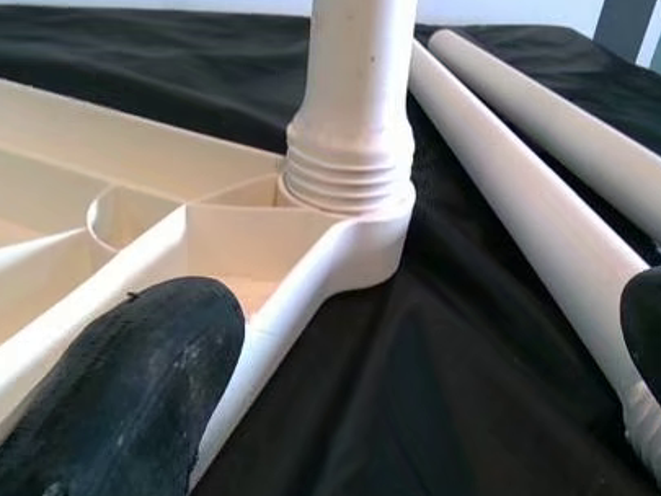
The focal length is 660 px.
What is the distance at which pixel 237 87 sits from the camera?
44.7 cm

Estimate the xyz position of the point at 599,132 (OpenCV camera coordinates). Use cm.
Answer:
(14.3, -6.1, 33.9)

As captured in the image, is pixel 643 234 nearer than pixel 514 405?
No

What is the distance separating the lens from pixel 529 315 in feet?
0.827

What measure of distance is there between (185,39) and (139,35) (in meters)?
0.032

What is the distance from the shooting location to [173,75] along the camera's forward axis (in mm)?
448

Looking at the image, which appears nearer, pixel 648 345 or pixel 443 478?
pixel 648 345

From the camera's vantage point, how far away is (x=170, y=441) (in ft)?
0.248

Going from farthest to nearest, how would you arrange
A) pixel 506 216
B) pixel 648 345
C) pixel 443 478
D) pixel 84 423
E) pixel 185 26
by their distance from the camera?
pixel 185 26
pixel 506 216
pixel 443 478
pixel 648 345
pixel 84 423

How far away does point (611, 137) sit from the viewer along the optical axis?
0.330 metres

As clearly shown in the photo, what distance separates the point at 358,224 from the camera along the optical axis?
9.49 inches

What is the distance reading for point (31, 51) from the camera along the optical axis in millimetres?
444

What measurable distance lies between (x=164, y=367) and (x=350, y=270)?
0.178 metres

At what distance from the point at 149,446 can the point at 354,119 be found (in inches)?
6.96

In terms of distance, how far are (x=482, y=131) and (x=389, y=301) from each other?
124 mm

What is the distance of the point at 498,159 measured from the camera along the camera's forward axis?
1.000 ft

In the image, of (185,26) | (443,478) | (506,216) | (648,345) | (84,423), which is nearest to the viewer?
(84,423)

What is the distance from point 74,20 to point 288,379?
1.288ft

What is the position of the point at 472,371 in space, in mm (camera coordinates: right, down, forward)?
(49, 42, 224)

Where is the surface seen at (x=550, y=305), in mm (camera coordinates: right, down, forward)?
(88, 23, 257)

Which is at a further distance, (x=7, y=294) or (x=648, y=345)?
(x=7, y=294)

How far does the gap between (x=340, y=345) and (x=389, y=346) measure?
1.8cm

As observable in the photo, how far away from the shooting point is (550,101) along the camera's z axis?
1.274 ft
